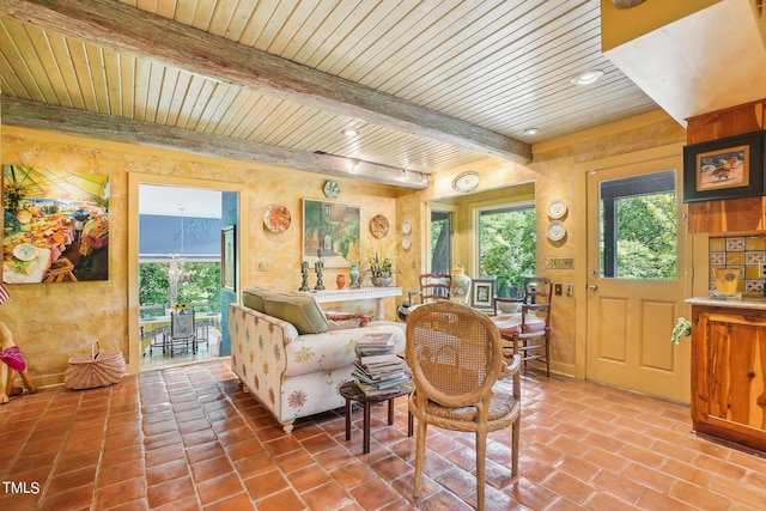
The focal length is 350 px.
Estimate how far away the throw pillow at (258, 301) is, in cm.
323.0
